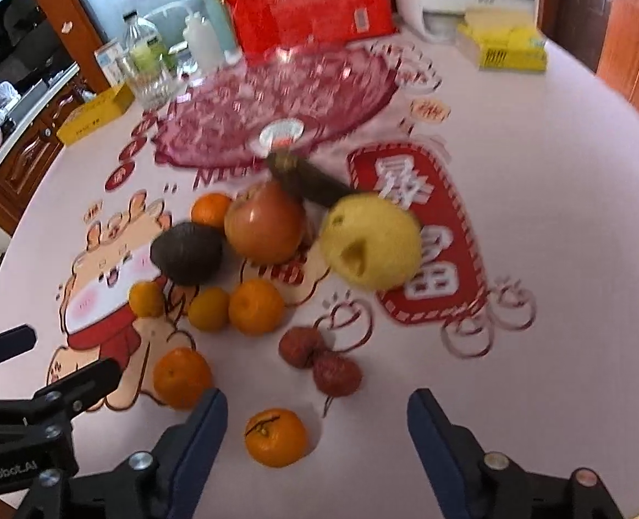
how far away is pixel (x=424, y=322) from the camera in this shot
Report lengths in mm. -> ~234 millimetres
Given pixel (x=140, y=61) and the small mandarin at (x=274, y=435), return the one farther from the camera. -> Pixel (x=140, y=61)
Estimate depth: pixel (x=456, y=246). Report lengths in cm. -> ~26.5 centimetres
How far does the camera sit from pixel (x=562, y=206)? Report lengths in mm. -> ~270 millimetres
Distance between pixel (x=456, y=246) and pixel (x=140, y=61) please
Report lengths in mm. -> ~700 millimetres
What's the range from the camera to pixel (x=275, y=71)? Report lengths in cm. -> ~41.8 centimetres
